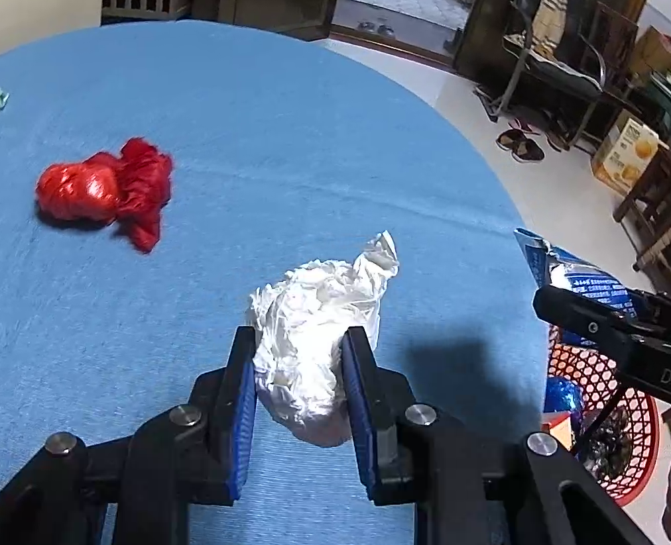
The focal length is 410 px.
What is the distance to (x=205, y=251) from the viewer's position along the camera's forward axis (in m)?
0.307

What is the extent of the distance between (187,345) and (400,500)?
217mm

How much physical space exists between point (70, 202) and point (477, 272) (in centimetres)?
35.7

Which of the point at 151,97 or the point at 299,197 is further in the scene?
the point at 151,97

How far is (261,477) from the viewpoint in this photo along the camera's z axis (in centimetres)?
21.7

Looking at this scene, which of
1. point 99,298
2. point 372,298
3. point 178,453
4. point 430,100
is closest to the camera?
point 178,453

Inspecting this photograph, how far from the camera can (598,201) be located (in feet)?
5.997

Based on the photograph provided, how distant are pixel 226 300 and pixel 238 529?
0.523ft

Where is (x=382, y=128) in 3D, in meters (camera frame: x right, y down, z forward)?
(0.062, -0.180, 0.490)

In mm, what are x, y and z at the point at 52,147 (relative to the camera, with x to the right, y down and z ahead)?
(-296, -127, 338)

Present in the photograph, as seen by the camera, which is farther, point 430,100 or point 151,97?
point 430,100

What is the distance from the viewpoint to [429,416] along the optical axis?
0.264 ft

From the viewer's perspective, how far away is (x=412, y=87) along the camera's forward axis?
209.3 centimetres

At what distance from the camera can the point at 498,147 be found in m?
1.867

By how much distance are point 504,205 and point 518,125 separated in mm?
2006

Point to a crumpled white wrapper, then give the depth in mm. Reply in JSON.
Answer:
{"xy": [318, 342], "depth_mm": 115}

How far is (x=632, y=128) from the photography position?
1722mm

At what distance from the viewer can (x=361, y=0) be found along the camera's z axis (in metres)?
2.399
